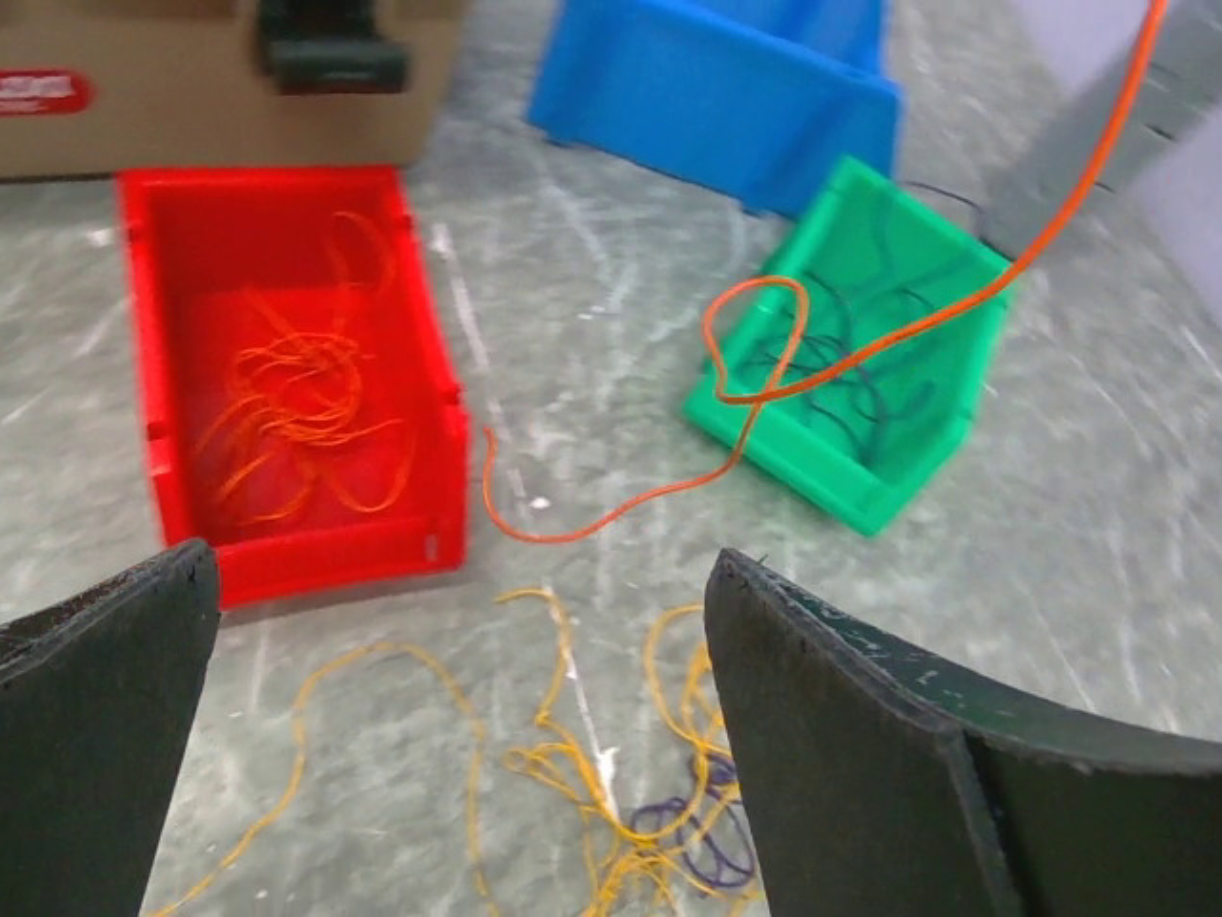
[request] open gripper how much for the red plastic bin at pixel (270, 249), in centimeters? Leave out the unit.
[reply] 11.8
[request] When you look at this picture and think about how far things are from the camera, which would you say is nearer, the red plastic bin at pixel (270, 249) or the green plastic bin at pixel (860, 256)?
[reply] red plastic bin
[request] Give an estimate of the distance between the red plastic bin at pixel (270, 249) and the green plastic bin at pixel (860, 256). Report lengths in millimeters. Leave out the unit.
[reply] 352
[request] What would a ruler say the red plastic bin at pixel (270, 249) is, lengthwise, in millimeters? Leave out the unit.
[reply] 181
